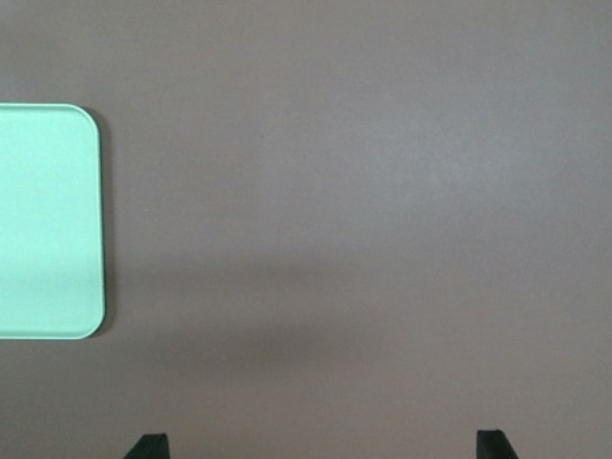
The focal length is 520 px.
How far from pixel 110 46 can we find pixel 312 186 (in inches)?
10.74

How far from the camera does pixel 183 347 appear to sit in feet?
2.023

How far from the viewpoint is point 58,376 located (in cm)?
63.3

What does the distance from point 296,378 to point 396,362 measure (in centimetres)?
11.8

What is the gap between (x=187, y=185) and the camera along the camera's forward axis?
60.8 centimetres

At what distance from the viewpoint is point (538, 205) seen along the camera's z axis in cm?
57.0

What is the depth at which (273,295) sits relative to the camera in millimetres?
604

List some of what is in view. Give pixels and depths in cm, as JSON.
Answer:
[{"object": "pale green rectangular tray", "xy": [4, 221], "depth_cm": 62.7}]

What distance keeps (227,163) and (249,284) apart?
0.458ft

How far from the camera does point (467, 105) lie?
1.881 ft

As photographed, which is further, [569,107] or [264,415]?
[264,415]

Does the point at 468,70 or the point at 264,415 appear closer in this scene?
the point at 468,70

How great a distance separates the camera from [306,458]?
608 mm

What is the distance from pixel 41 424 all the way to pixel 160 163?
1.120 feet

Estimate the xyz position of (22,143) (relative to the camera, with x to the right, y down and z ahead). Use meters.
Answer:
(-0.317, -0.096, 0.621)

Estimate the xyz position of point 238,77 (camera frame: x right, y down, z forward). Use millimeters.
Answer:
(-73, -169, 597)

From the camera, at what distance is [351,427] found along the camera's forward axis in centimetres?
60.2
